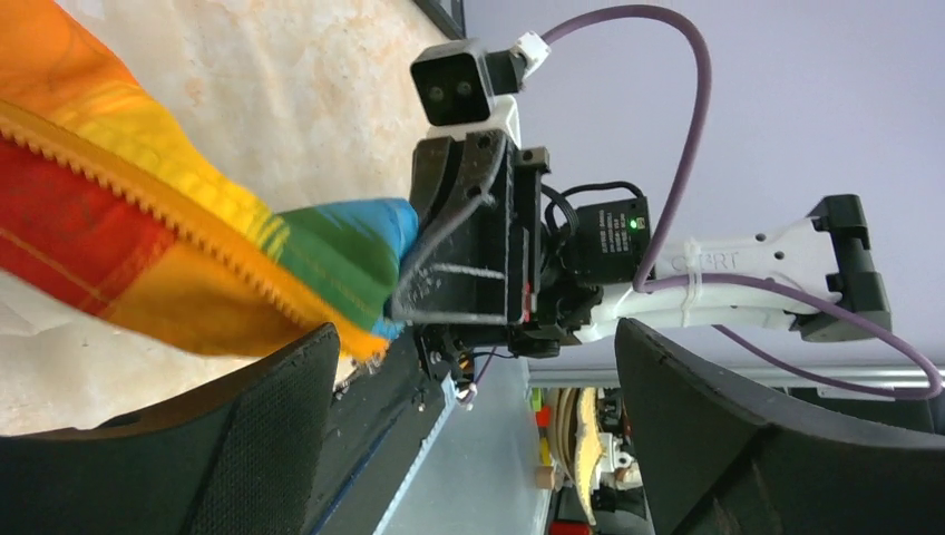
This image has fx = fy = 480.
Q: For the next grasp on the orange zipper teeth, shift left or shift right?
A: left
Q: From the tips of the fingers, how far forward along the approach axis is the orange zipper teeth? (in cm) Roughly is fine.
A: 2 centimetres
